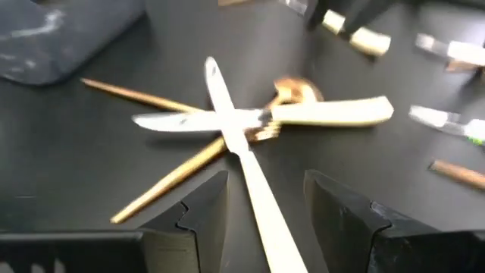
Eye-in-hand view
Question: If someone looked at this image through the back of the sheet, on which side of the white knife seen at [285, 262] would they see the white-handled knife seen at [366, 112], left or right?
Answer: left

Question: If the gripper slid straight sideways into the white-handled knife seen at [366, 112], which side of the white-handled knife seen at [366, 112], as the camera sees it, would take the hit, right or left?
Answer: left

